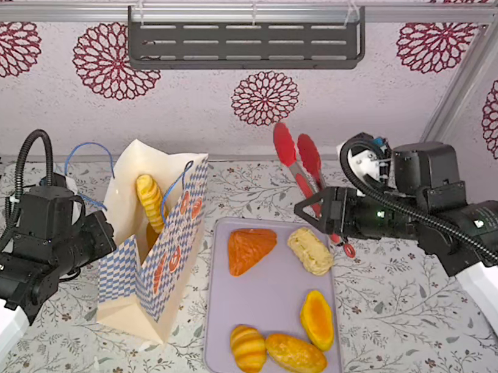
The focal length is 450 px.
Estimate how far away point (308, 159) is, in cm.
78.4
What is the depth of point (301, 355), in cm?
84.1
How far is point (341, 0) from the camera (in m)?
0.950
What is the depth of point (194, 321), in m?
0.939
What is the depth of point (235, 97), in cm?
115.5
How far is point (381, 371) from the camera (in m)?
0.876
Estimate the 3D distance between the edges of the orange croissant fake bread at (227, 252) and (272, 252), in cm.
9.8
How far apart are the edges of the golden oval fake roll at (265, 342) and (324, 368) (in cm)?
11.6
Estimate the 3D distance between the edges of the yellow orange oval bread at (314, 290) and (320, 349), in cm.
12.0
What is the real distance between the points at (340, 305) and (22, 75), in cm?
89.6
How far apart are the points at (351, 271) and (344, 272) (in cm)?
1.5
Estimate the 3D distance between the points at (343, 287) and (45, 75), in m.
0.842
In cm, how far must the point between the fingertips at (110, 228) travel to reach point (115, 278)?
9.1
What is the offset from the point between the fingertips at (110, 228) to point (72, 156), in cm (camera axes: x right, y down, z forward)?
-6.2, -12.2, -1.6
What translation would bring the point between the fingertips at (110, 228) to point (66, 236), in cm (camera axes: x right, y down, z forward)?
-2.6, 0.0, -18.5
